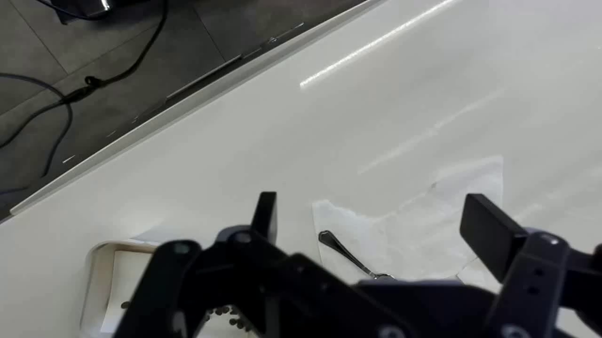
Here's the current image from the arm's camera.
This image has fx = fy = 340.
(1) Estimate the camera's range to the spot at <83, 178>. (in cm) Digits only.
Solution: 39.8
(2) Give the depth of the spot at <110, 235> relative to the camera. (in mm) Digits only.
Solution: 425
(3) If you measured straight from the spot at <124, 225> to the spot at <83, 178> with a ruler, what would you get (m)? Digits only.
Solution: 0.073
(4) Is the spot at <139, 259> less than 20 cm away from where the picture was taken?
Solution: No.
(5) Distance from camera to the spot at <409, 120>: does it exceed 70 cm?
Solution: No.
